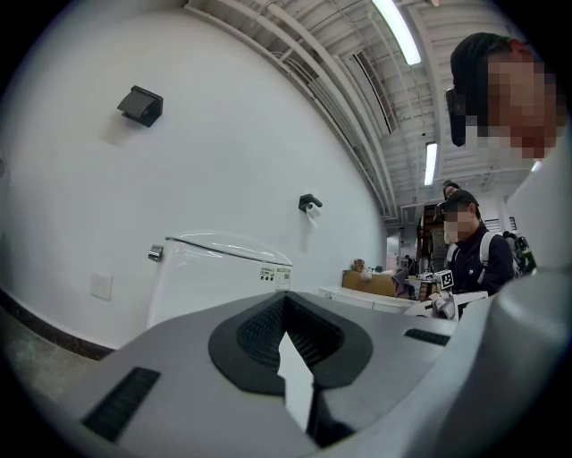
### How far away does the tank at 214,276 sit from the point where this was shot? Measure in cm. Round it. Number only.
26

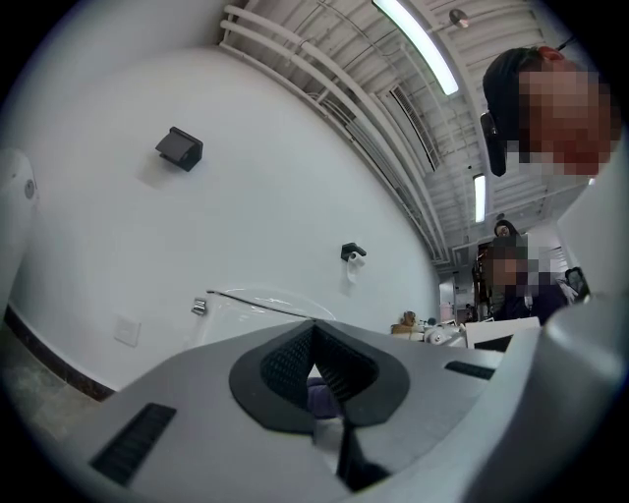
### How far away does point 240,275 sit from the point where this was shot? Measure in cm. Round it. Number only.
55

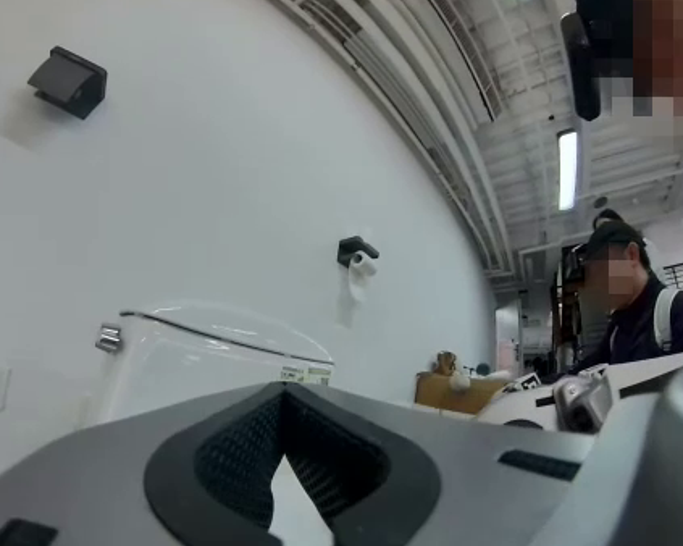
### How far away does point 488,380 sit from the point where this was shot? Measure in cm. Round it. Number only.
116

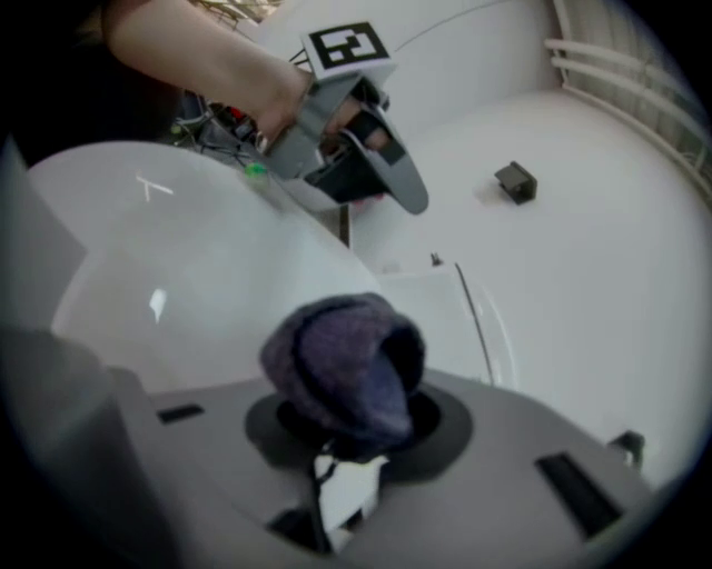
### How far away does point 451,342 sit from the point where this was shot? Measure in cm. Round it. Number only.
29

